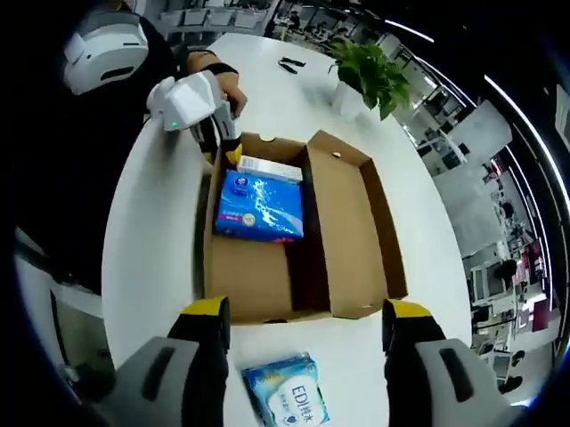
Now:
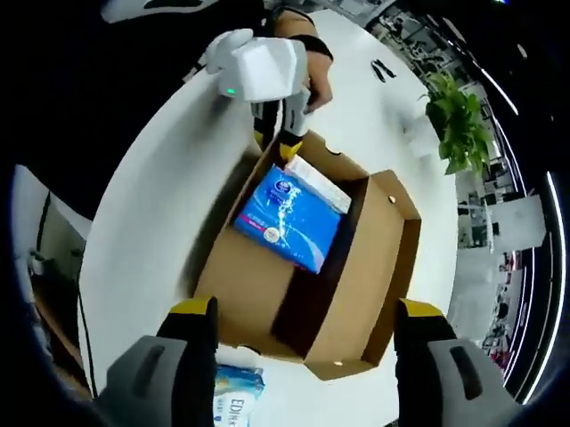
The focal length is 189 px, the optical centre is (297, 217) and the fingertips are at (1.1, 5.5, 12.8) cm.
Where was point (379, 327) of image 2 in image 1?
[388, 262]
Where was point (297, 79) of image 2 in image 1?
[215, 97]
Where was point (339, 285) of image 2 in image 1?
[322, 235]
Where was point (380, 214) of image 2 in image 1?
[332, 170]
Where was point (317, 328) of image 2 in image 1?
[326, 282]
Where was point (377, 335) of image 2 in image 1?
[391, 270]
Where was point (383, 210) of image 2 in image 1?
[332, 166]
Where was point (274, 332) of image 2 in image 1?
[295, 304]
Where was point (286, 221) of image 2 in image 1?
[256, 205]
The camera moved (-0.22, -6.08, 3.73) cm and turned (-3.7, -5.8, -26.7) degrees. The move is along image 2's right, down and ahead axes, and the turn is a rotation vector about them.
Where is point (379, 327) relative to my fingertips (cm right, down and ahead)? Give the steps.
In image 1: (388, 262)
Lens distortion: too large to triangulate
Estimated depth ≈ 27.6 cm
Right of the camera ≈ 14.9 cm
Down from the camera ≈ 20.2 cm
From the fingertips = (right, down, depth) - fingertips = (14.9, 20.2, 27.6) - (1.1, 5.5, 12.8) = (13.8, 14.7, 14.8) cm
Between the fingers? no
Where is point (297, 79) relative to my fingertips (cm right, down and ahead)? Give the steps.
In image 1: (215, 97)
Lens distortion: too large to triangulate
Estimated depth ≈ 15.0 cm
Right of the camera ≈ -0.1 cm
Down from the camera ≈ -13.6 cm
From the fingertips = (right, down, depth) - fingertips = (-0.1, -13.6, 15.0) - (1.1, 5.5, 12.8) = (-1.2, -19.1, 2.2) cm
Between the fingers? no
